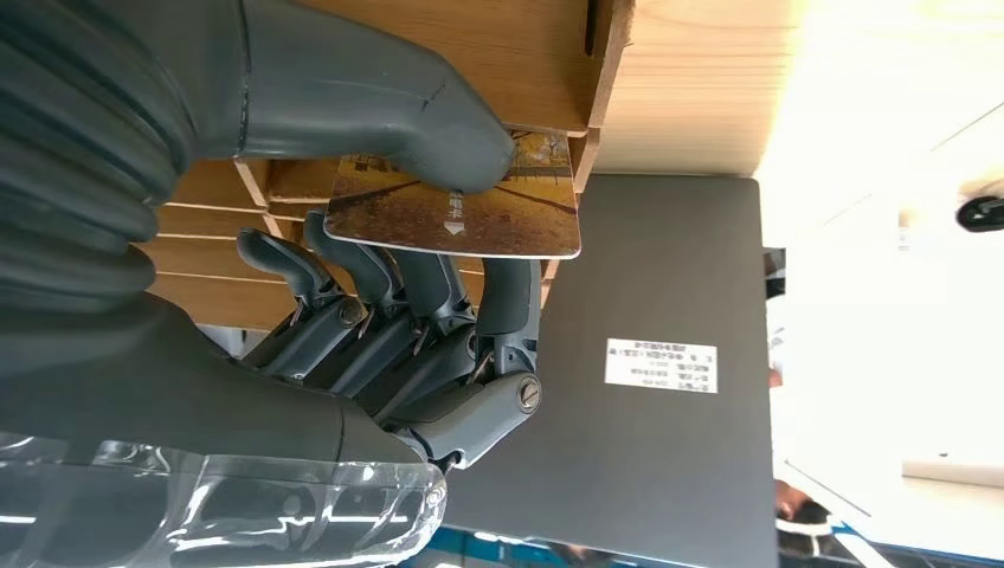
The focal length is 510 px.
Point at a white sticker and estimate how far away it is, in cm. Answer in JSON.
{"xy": [647, 363], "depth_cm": 31.5}
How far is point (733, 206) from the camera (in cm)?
34.8
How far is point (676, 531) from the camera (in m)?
0.275
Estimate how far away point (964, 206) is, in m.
0.383
